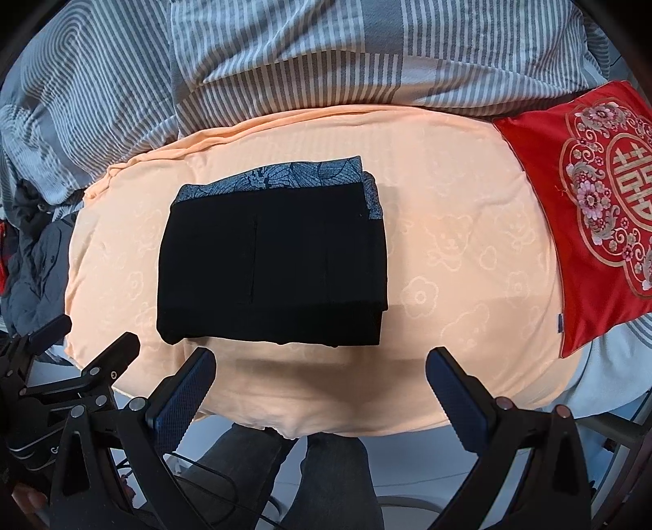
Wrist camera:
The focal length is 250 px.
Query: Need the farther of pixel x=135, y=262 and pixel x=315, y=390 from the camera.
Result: Pixel x=135, y=262
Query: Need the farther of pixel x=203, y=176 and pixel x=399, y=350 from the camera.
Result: Pixel x=203, y=176
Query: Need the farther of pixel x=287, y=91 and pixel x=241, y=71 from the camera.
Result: Pixel x=287, y=91
